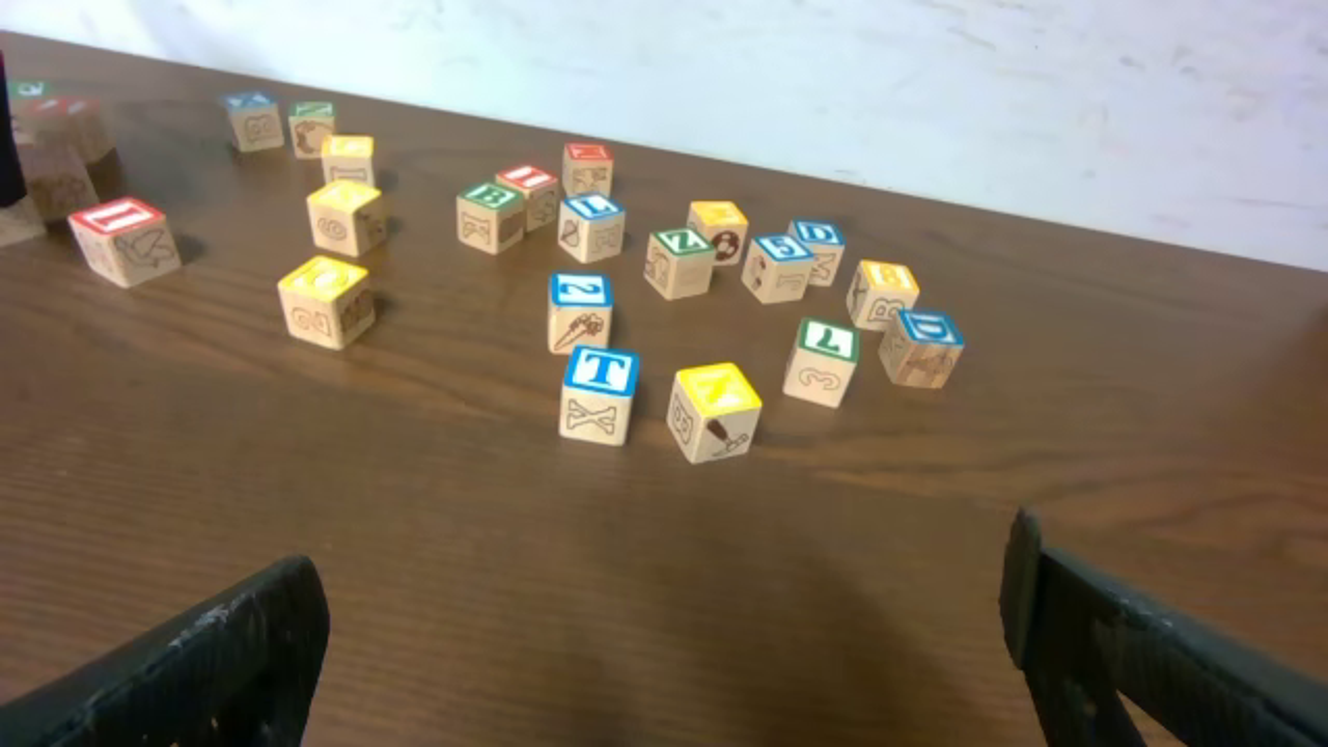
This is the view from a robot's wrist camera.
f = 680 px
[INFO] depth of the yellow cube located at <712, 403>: 284 millimetres
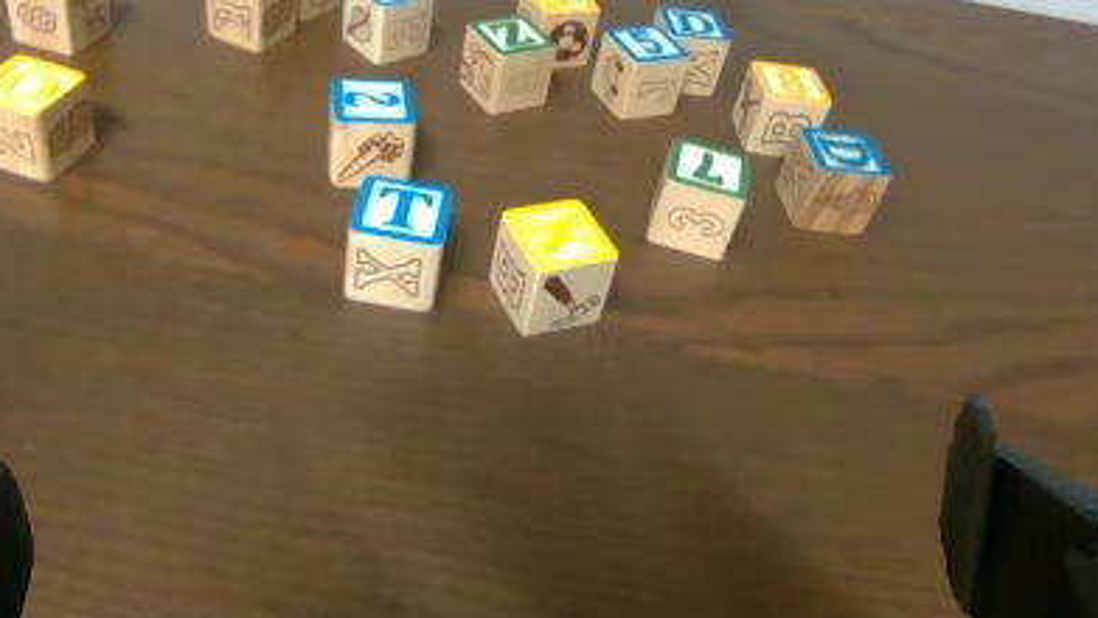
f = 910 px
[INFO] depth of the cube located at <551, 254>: 284 millimetres
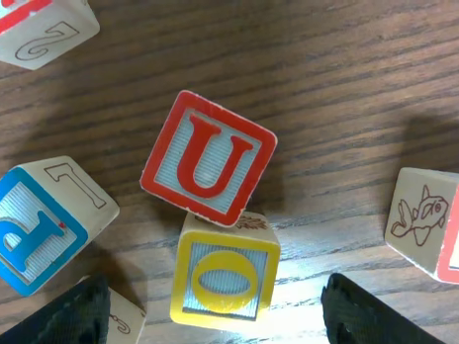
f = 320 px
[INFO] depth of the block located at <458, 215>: 90 millimetres
